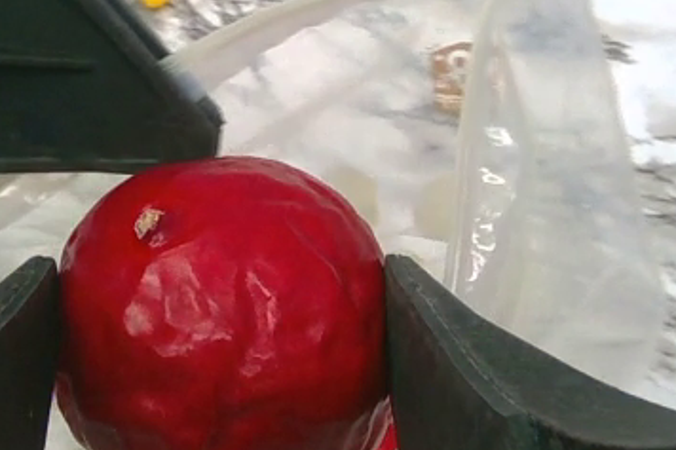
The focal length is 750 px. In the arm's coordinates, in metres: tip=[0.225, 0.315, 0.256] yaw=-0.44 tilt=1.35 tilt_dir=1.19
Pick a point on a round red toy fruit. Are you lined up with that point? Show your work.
Round red toy fruit: at (215, 289)
Going straight down, the gripper lands at: (227, 277)
Offset right in the image ~ 0.006 m
Offset up in the image ~ -0.010 m
Image right, in the arm's axes = (cos(yaw), sin(yaw)) = (cos(-0.44), sin(-0.44)) = (0.905, -0.426)
Image up, in the arm's axes = (-sin(yaw), cos(yaw)) = (0.426, 0.905)
Move = offset right * image right + offset up * image up = 0.006 * (0.905, -0.426) + (-0.010) * (0.426, 0.905) = (0.001, -0.012) m
New position = tip + move = (0.225, 0.315) + (0.001, -0.012) = (0.226, 0.303) m
Length of the move = sqrt(0.001**2 + (-0.012)**2) = 0.012 m
Lined up (within 0.02 m)? 0.012 < 0.02, so yes
